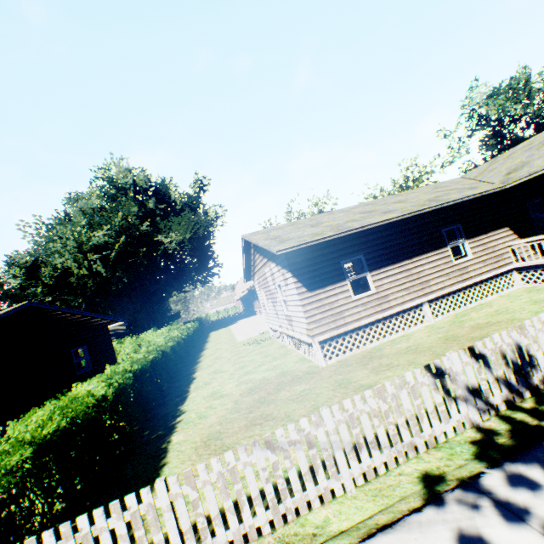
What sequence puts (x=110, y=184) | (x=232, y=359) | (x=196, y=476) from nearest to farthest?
(x=196, y=476)
(x=232, y=359)
(x=110, y=184)

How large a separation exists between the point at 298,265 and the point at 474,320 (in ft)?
22.1

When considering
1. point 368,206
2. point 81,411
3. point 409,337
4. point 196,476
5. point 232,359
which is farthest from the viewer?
point 232,359

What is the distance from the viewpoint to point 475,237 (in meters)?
12.1

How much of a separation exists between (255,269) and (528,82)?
86.2 m

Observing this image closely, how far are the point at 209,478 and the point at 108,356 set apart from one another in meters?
18.7

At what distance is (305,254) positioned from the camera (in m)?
10.6

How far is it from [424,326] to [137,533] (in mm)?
10996

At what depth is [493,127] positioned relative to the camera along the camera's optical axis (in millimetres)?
72688

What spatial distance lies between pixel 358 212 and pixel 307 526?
39.5 ft

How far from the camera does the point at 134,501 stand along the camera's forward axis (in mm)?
3582

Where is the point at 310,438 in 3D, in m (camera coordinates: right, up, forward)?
(0.58, -2.51, 4.10)

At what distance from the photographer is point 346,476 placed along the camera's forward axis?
413 centimetres

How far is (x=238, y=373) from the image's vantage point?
13.0 metres

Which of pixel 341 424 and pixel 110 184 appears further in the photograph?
pixel 110 184

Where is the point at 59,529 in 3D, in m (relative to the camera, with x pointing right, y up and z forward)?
(-4.31, -5.22, 5.50)

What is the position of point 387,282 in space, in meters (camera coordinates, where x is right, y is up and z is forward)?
(4.68, -0.43, 11.05)

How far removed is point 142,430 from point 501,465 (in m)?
10.1

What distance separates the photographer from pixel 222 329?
40.4m

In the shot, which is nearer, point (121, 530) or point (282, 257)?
point (121, 530)

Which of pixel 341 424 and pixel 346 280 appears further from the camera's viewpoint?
pixel 346 280

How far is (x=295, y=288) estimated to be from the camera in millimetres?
10336

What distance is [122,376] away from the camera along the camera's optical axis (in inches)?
371
